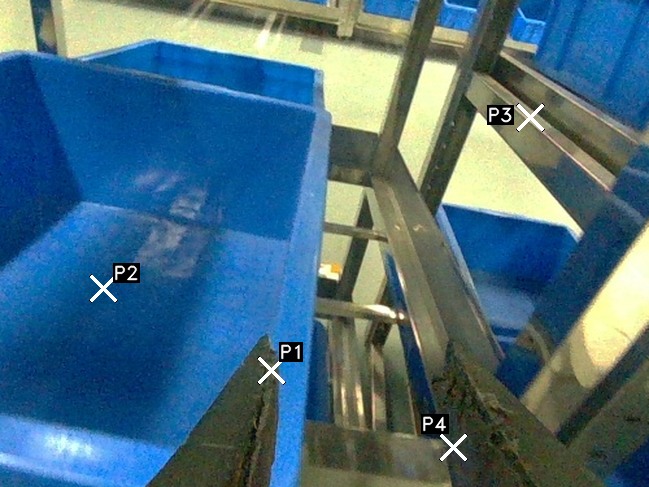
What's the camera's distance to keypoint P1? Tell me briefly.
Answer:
The camera depth at keypoint P1 is 9.0 centimeters.
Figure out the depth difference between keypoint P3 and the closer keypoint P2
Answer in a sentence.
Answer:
Along the optical axis, keypoint P3 is offset behind keypoint P2 by 15.5 centimeters.
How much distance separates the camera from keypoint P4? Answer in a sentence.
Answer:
The distance from the camera to keypoint P4 is 9.0 centimeters.
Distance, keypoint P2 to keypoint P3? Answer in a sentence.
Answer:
The real-world distance between keypoint P2 and keypoint P3 is approximately 53.8 centimeters.
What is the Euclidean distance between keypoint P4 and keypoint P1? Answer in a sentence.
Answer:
Keypoint P4 and keypoint P1 sit about 3.4 centimeters from each other.
